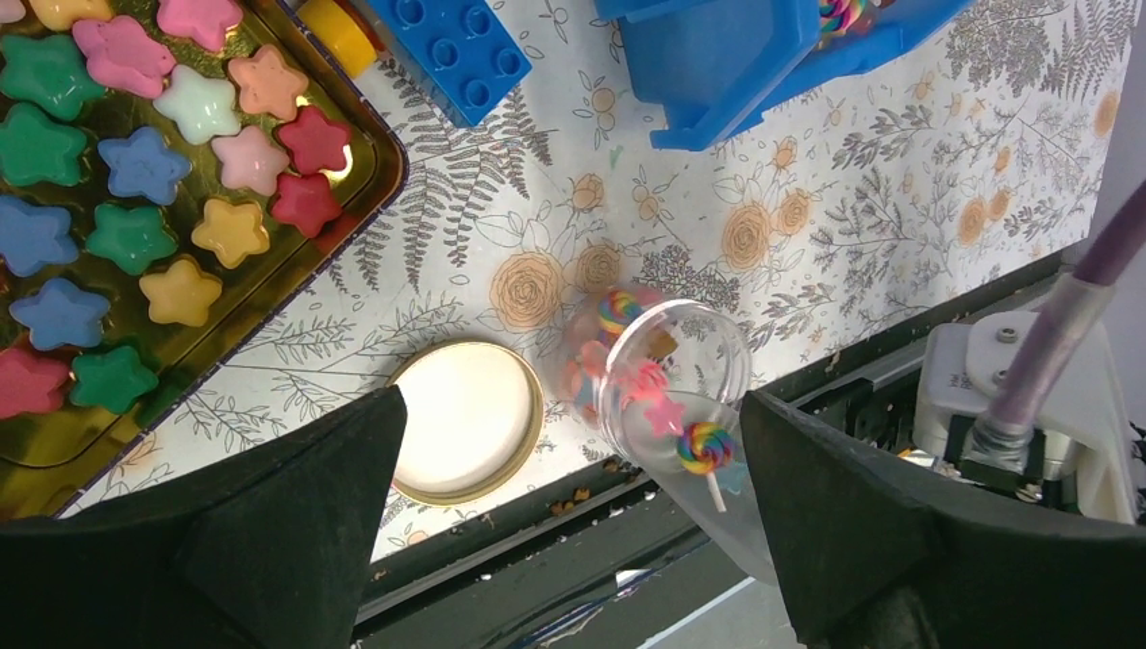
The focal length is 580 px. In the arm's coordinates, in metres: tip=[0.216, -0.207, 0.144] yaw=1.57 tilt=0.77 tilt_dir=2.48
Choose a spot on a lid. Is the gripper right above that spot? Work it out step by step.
Lid: pixel (466, 381)
Spot straight below the gripper: (416, 297)
Error right in the image ~ 0.021 m
Error up in the image ~ -0.044 m
Image right, in the arm's axes = (cos(yaw), sin(yaw)) = (cos(1.57), sin(1.57)) = (0.001, 1.000)
Image up, in the arm's axes = (-sin(yaw), cos(yaw)) = (-1.000, 0.001)
Move = error right * image right + error up * image up = 0.021 * (0.001, 1.000) + (-0.044) * (-1.000, 0.001) = (0.044, 0.021) m
New position = tip + move = (0.216, -0.207) + (0.044, 0.021) = (0.260, -0.186) m
Distance to move = sqrt(0.044**2 + 0.021**2) = 0.049 m
Lined up (within 0.02 m)? 0.049 >= 0.02, so no
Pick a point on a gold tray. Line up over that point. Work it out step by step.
Gold tray: pixel (61, 445)
Spot straight below the gripper: (416, 297)
Error right in the image ~ -0.130 m
Error up in the image ~ -0.035 m
Image right, in the arm's axes = (cos(yaw), sin(yaw)) = (cos(1.57), sin(1.57)) = (0.001, 1.000)
Image up, in the arm's axes = (-sin(yaw), cos(yaw)) = (-1.000, 0.001)
Move = error right * image right + error up * image up = -0.130 * (0.001, 1.000) + (-0.035) * (-1.000, 0.001) = (0.035, -0.130) m
New position = tip + move = (0.216, -0.207) + (0.035, -0.130) = (0.251, -0.337) m
Distance to move = sqrt(0.035**2 + (-0.130)**2) = 0.135 m
Lined up to begin with (within 0.02 m)? 0.135 >= 0.02, so no
